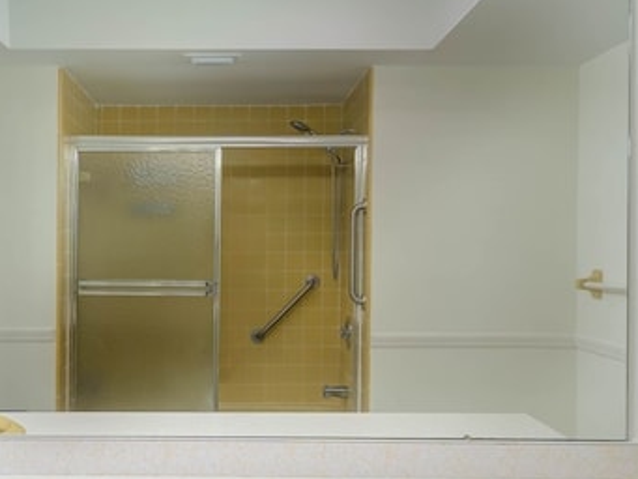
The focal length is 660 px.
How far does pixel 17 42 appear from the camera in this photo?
1453mm

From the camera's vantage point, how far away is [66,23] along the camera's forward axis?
1.47 metres

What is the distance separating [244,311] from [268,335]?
0.08 m

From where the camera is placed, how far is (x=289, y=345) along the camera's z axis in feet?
5.07

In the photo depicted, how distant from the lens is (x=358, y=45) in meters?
1.55

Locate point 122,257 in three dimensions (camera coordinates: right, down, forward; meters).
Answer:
(-0.46, 0.04, 1.50)

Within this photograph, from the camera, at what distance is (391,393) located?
1573 mm

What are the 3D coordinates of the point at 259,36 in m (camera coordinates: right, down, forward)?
(-0.14, -0.47, 1.50)

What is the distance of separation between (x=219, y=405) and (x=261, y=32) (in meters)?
0.86

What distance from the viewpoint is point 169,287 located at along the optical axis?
1532 mm

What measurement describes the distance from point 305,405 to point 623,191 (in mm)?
859

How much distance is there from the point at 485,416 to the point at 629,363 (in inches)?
13.3

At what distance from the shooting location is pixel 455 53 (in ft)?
5.16

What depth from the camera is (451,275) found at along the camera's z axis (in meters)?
1.60

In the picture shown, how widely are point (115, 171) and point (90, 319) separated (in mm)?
350

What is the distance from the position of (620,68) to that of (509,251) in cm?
47

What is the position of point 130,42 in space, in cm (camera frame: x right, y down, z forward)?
(-44, -46, 148)

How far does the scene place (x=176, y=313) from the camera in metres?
1.54
